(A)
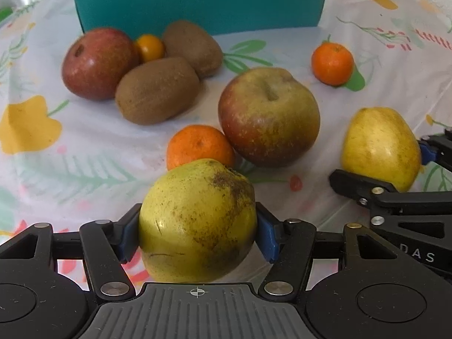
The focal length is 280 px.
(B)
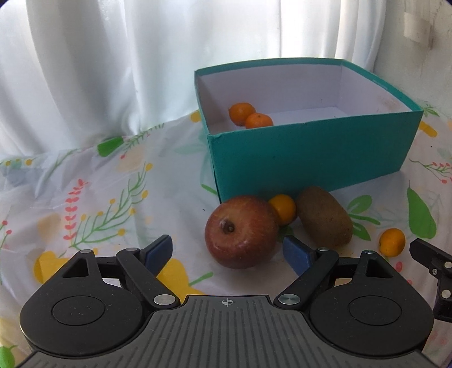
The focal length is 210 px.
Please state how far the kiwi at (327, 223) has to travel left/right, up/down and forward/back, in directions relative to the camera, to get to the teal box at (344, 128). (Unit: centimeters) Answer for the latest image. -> 1.3 centimetres right, 8.7 centimetres up, 1.4 centimetres back.
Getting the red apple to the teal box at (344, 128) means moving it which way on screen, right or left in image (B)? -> Right.
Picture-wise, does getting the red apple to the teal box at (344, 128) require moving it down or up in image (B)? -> Up.
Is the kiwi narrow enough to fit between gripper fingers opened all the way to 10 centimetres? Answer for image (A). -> Yes.
